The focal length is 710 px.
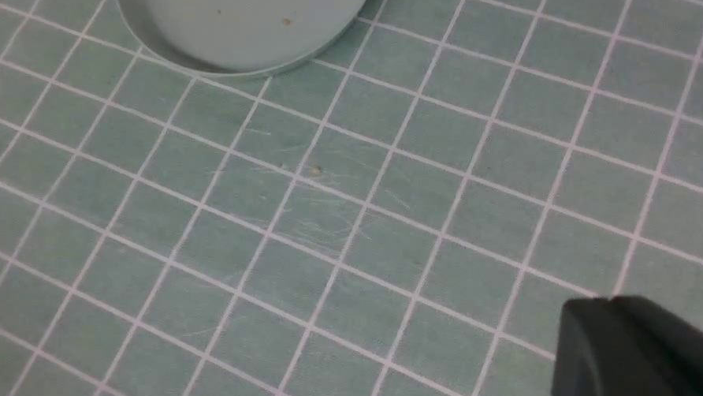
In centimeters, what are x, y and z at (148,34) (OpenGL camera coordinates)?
(-14.1, 11.4, -49.2)

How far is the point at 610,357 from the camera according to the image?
3.74 inches

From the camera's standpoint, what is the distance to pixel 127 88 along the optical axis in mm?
488

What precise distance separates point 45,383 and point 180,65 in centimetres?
21.7

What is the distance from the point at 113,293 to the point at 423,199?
19.8cm

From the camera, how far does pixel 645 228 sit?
404 millimetres

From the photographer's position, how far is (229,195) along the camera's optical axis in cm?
44.7

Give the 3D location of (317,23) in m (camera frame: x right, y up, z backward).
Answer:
(-0.023, 0.118, -0.479)

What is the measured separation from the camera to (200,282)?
43.0cm

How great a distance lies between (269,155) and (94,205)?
0.119 m

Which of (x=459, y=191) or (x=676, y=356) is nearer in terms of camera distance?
(x=676, y=356)

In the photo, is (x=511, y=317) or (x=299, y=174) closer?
(x=511, y=317)

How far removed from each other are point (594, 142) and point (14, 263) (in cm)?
36.6

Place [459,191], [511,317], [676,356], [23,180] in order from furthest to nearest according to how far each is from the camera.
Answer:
[23,180] → [459,191] → [511,317] → [676,356]

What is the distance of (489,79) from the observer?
45.1cm

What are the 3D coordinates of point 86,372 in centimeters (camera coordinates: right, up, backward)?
(-15.6, -10.3, -42.0)

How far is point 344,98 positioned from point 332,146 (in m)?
0.035

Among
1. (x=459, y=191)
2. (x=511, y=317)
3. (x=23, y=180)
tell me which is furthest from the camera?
(x=23, y=180)

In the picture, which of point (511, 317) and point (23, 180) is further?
point (23, 180)

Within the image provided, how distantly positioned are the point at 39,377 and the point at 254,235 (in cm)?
15.2

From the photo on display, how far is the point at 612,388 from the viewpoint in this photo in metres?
0.090

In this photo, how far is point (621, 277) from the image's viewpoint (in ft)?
1.301

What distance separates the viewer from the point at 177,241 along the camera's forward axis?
0.441 metres
